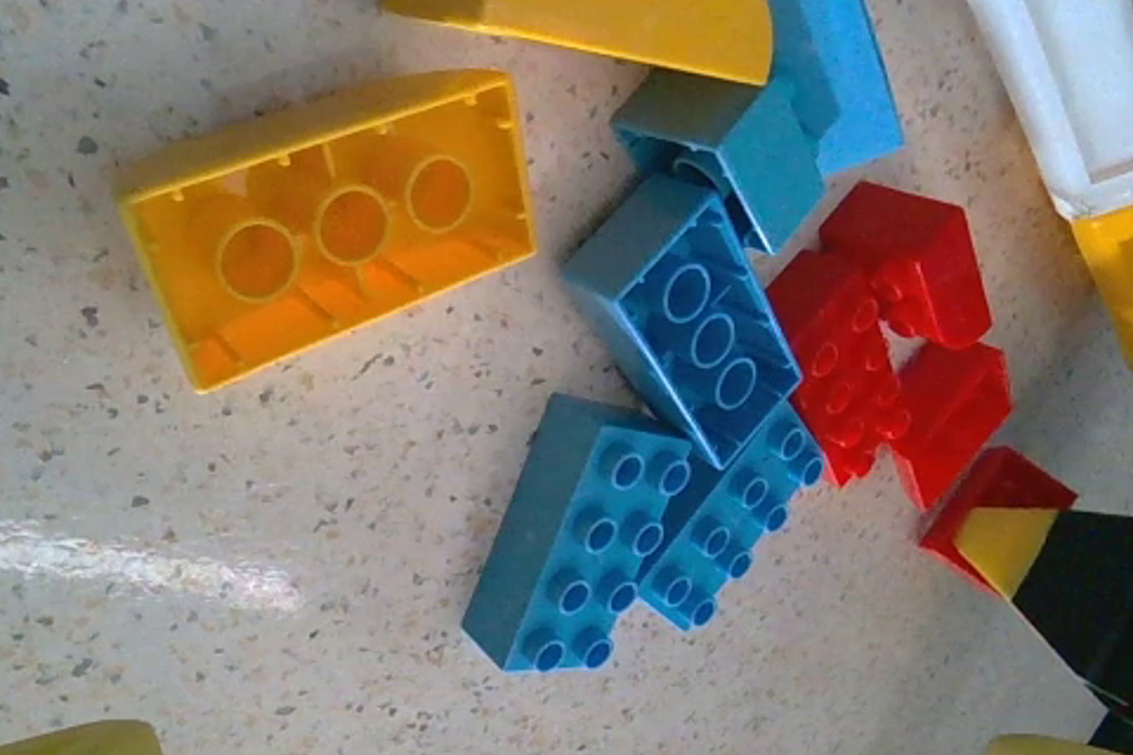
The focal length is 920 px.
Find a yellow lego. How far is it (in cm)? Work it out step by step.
Position in the image: (289, 227)
Edges: (155, 282), (521, 130)
Apparent size = √((521 - 155)² + (282 - 130)²) = 396 px
Physical size ≈ 6.3 cm
Depth = focal length · physical size / apparent size = 920 · 6.3 / 396 = 14.6 cm
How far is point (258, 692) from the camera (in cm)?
19.7
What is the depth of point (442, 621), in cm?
22.2
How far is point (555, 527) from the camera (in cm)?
20.6
